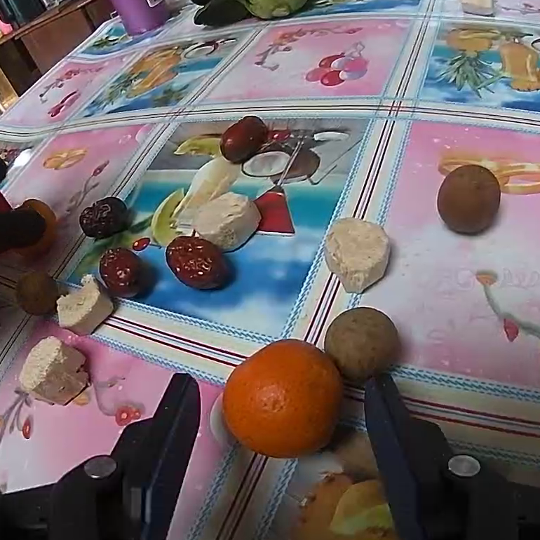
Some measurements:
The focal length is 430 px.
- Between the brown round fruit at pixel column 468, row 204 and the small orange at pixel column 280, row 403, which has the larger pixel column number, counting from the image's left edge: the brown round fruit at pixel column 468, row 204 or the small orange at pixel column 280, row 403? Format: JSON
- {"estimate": "the brown round fruit"}
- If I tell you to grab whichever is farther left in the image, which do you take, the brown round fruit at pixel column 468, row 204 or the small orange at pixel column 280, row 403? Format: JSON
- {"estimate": "the small orange"}
